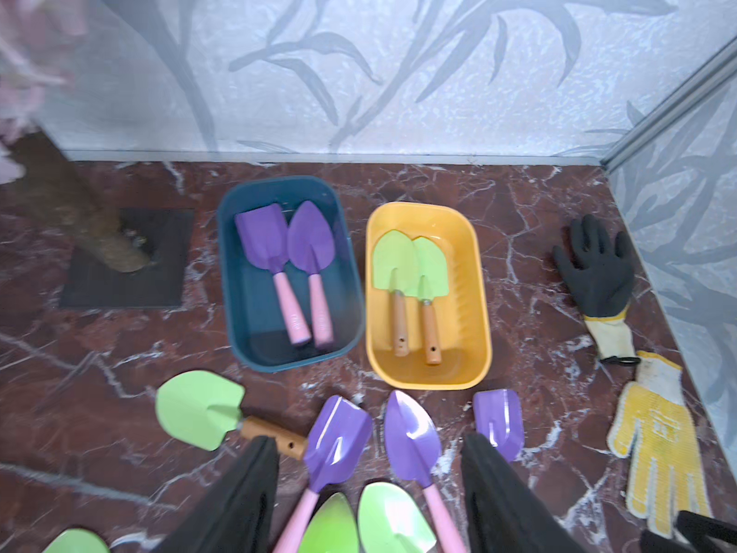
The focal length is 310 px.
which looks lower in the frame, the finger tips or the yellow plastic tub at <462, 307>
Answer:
the finger tips
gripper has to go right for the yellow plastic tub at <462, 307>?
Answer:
yep
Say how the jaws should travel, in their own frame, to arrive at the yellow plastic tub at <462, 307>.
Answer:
right 14.6 centimetres, then down 16.8 centimetres, then forward 34.0 centimetres
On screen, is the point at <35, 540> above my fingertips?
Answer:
nope
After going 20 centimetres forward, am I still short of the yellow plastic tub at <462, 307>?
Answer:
yep
